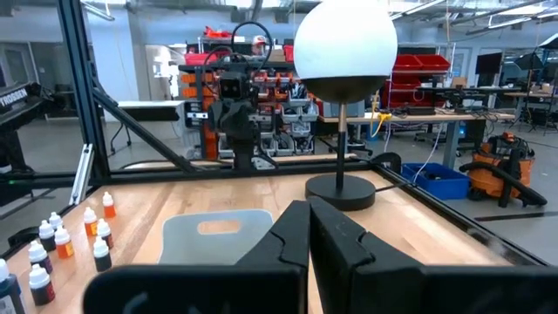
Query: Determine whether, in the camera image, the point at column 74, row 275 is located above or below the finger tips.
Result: below
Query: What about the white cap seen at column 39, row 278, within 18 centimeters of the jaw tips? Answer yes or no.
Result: no
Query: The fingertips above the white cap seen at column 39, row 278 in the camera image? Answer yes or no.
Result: yes
